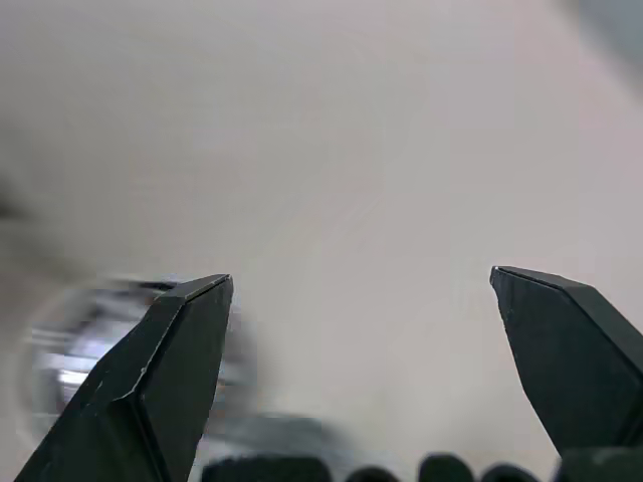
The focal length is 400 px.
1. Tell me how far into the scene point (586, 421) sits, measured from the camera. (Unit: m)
0.070 meters
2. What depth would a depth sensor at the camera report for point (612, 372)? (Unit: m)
0.064 meters
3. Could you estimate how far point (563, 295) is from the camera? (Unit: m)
0.077 meters
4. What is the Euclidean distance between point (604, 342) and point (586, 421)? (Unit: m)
0.015 meters
